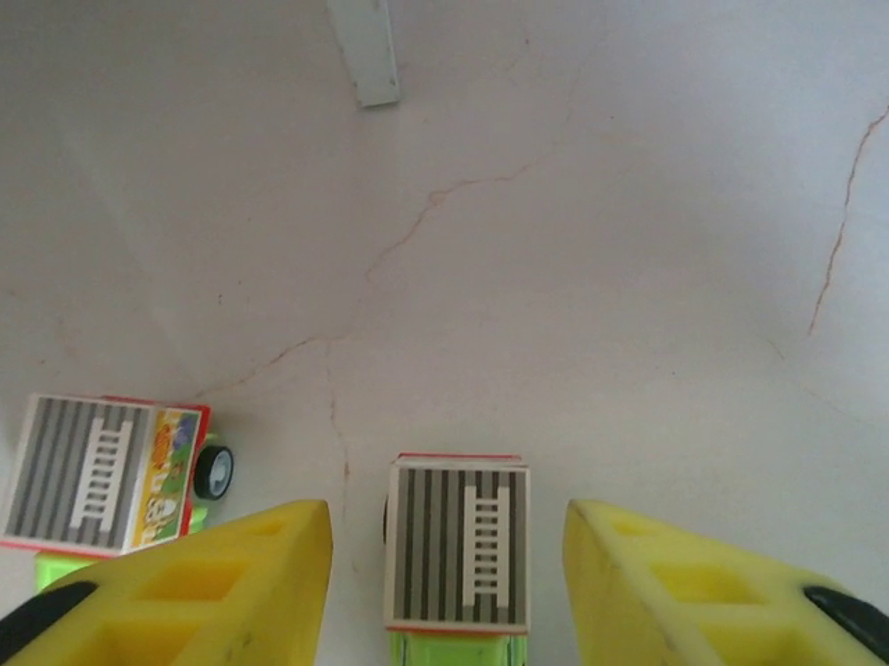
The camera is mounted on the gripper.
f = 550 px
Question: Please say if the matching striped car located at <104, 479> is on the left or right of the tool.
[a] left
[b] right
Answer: [a] left

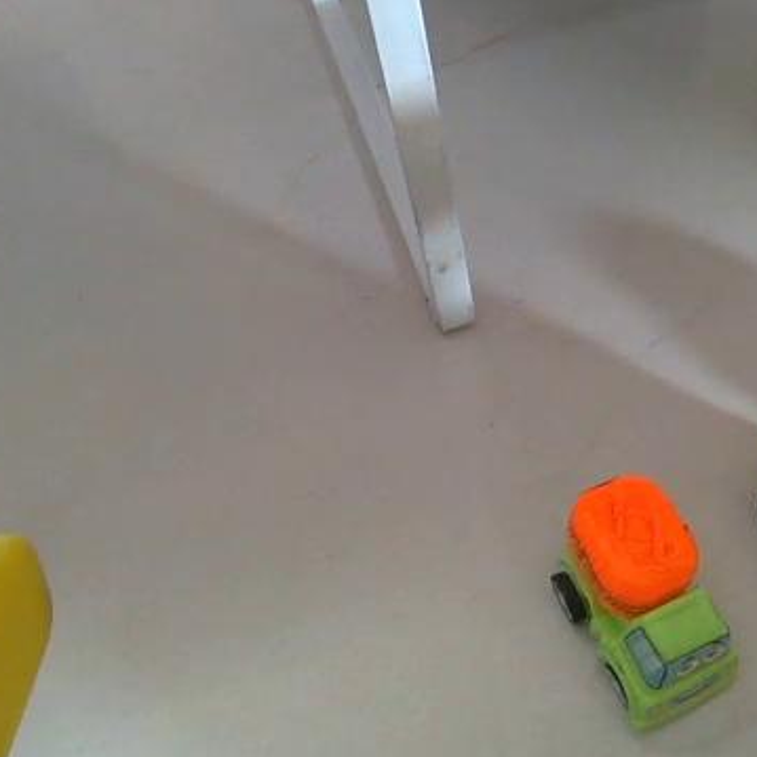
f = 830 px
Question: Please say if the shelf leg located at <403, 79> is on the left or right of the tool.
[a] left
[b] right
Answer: [a] left

